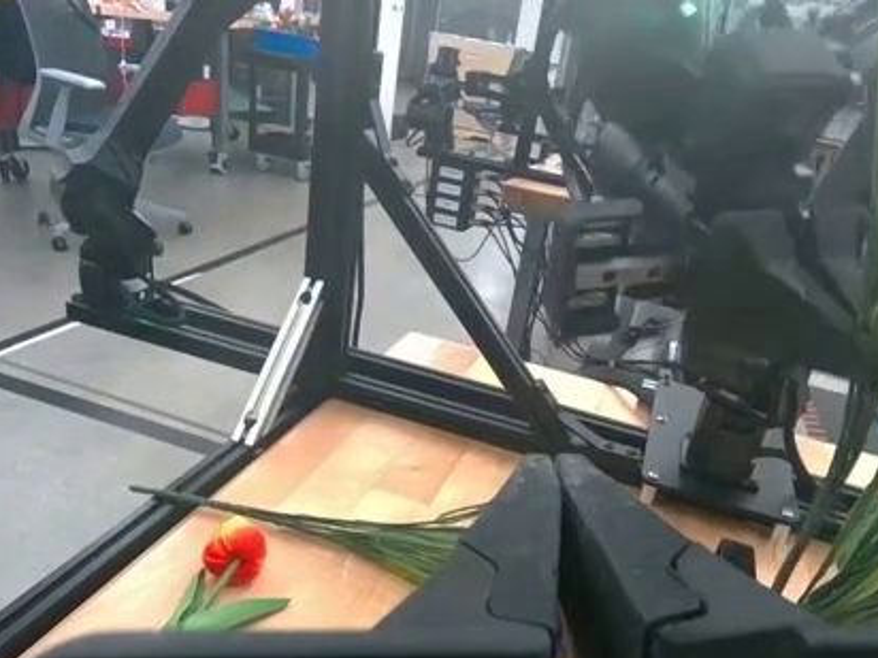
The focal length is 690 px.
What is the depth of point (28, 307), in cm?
246.9
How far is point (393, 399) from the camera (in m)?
0.618
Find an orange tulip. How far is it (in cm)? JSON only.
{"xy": [239, 541], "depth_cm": 40.6}
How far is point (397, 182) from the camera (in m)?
0.545
